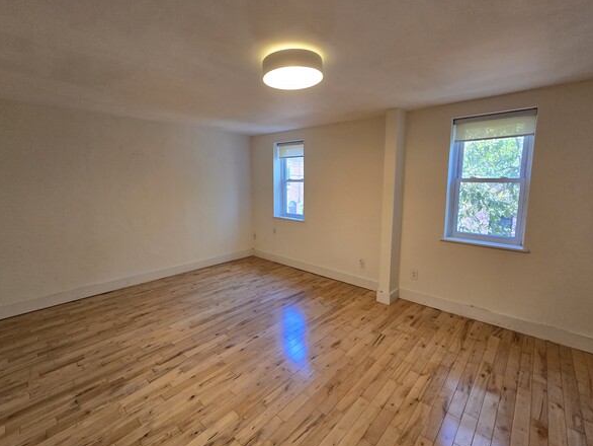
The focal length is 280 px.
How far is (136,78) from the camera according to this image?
218 cm

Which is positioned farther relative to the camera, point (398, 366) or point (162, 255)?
point (162, 255)

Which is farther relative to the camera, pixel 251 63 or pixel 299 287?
pixel 299 287

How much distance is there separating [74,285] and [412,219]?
4.15 meters

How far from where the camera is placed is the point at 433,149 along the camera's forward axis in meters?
3.11

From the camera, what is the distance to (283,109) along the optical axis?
10.3 feet

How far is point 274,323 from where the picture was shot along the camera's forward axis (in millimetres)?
2917

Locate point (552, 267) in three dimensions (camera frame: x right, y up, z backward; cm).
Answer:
(228, -39, -255)

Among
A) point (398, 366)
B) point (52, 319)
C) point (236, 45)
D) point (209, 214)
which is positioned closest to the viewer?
point (236, 45)

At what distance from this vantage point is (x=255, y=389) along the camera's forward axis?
79.6 inches

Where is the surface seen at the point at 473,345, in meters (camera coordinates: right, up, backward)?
(1.59, -1.10, -2.56)

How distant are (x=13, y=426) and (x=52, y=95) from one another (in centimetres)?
269

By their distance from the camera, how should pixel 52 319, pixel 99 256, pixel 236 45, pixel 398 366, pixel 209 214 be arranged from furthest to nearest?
pixel 209 214 > pixel 99 256 > pixel 52 319 > pixel 398 366 > pixel 236 45

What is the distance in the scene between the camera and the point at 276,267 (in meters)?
4.78

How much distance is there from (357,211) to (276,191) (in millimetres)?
1672

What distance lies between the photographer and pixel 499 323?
285cm

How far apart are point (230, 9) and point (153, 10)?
362 mm

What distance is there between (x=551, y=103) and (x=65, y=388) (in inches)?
175

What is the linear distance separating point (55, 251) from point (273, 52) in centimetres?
334

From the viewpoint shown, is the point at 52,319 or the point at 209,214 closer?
the point at 52,319

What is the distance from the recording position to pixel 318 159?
418 cm

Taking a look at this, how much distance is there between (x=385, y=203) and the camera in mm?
3353

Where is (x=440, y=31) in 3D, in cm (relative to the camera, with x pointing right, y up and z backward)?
(77, 101, -150)
